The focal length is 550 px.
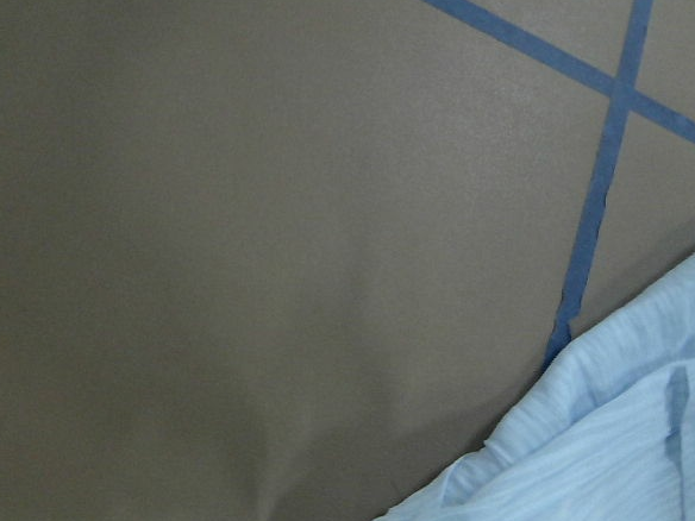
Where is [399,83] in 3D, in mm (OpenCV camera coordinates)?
(19, -66, 208)

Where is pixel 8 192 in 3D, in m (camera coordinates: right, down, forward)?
(-0.103, -0.021, 0.168)

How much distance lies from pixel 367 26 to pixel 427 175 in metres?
0.060

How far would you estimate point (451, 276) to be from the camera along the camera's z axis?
0.201 meters

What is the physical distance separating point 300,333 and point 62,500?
8.5cm

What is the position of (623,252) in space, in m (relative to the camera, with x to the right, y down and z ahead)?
(0.109, -0.003, 0.221)

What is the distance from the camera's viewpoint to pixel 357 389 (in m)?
0.186

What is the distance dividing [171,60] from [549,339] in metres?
0.167

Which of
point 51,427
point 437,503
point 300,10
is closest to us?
point 51,427

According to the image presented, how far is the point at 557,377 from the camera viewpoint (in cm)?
20.1

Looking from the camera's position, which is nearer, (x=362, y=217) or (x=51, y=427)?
(x=51, y=427)

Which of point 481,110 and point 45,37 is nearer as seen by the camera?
point 45,37

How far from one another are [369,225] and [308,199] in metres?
0.023

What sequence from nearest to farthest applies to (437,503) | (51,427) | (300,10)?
(51,427) → (437,503) → (300,10)

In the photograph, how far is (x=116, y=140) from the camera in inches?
7.01

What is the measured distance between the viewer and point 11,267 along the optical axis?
0.165m

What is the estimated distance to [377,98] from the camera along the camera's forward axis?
0.672 feet

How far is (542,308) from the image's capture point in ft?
0.683

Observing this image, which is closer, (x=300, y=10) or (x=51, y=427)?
(x=51, y=427)

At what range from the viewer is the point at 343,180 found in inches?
7.71

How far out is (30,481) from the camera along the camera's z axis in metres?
0.157

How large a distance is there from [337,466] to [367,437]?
14mm

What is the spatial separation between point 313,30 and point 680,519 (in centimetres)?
22.5
